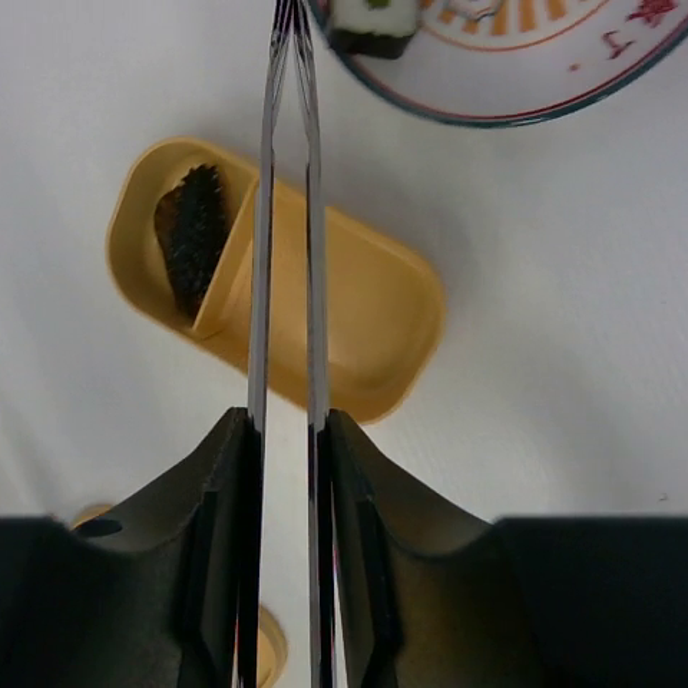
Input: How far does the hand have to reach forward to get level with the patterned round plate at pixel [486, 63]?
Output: In the pointing direction, the distance still to close between the jaws and the patterned round plate at pixel [486, 63] is 0.201 m.
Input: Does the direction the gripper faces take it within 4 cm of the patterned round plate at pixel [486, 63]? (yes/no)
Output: No
